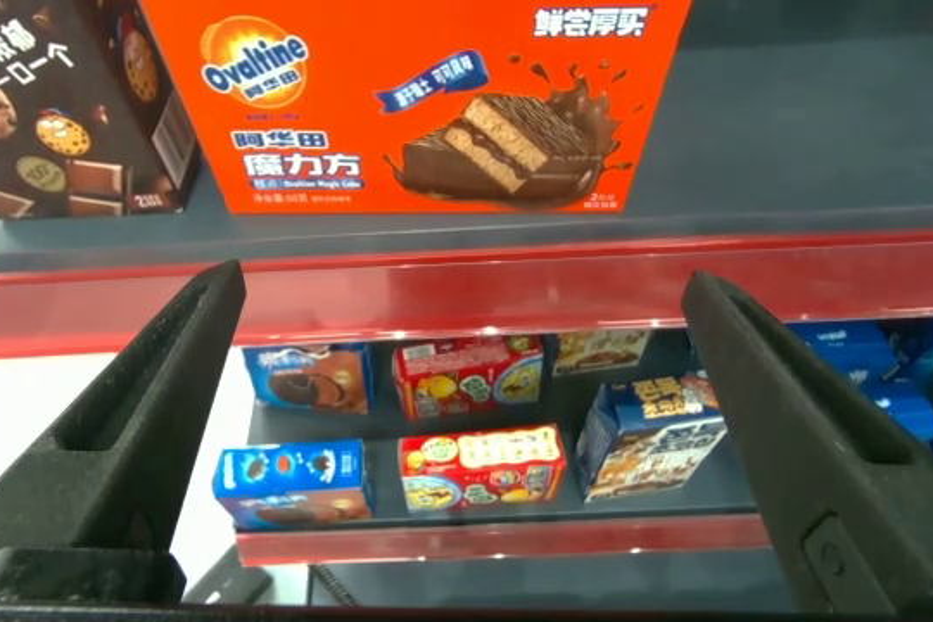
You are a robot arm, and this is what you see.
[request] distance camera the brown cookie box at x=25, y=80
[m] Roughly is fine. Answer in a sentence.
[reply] The estimated depth of the brown cookie box at x=25, y=80 from the camera is 0.19 meters.
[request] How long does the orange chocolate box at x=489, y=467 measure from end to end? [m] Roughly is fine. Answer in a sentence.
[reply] The true length of the orange chocolate box at x=489, y=467, not its pixel size, is 0.14 meters.
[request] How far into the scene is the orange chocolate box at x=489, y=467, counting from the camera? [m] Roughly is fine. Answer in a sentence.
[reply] The camera's distance to the orange chocolate box at x=489, y=467 comes out to 0.48 meters.
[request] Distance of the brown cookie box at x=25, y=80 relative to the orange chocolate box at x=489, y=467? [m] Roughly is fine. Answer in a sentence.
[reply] In the real scene, the orange chocolate box at x=489, y=467 and the brown cookie box at x=25, y=80 are separated by 0.40 meters, point to point.
